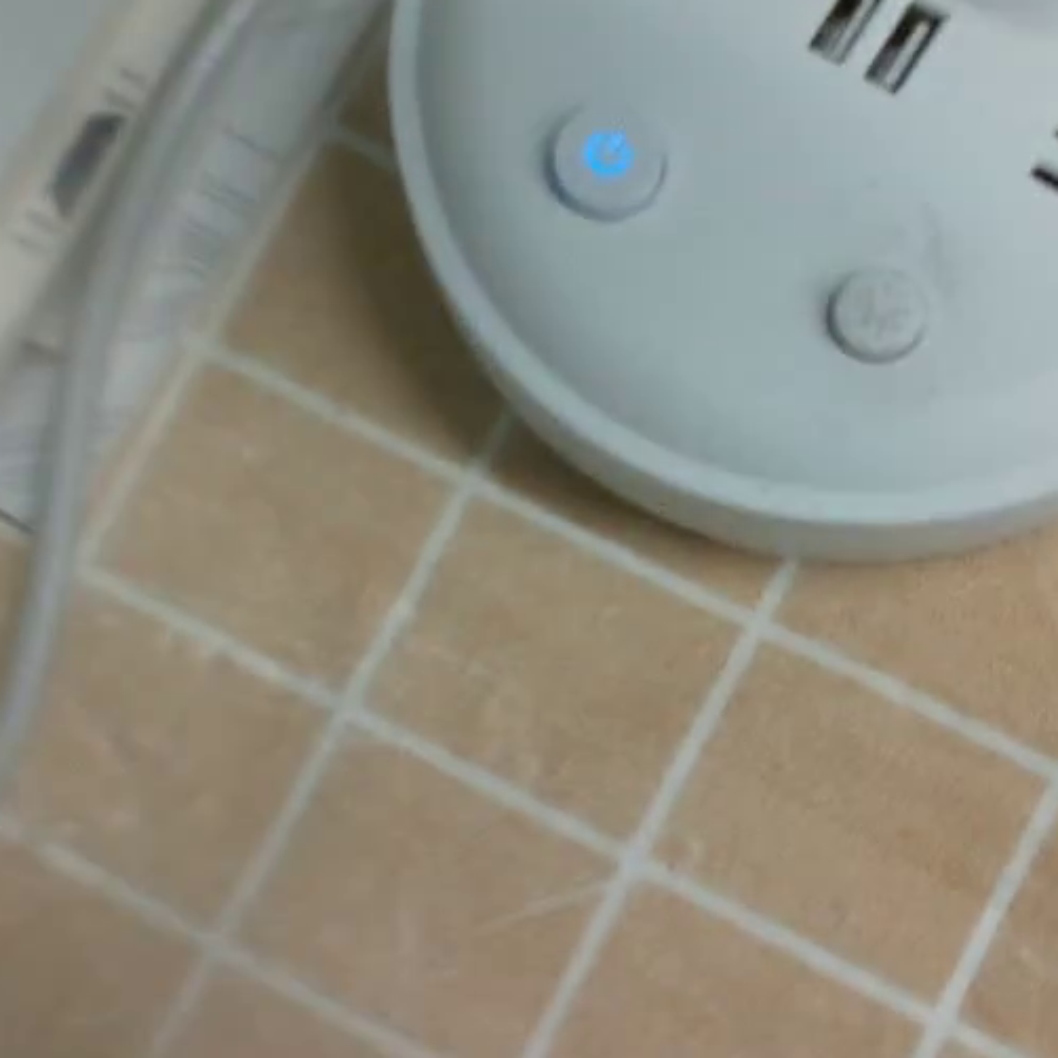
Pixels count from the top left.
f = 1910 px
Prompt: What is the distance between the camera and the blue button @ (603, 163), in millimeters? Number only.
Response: 258

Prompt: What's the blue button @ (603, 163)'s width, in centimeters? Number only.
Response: 1.6

